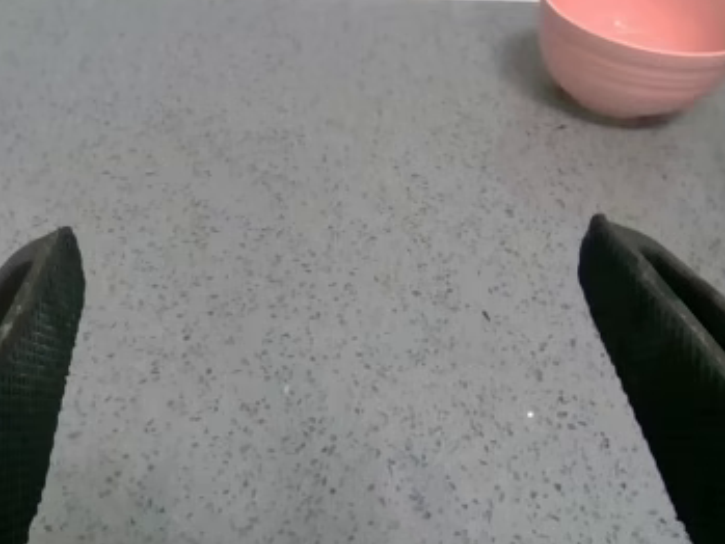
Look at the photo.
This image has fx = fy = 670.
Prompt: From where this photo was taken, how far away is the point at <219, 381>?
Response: 313 mm.

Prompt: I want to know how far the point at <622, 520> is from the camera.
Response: 294 mm.

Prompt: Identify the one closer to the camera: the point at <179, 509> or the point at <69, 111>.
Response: The point at <179, 509>.

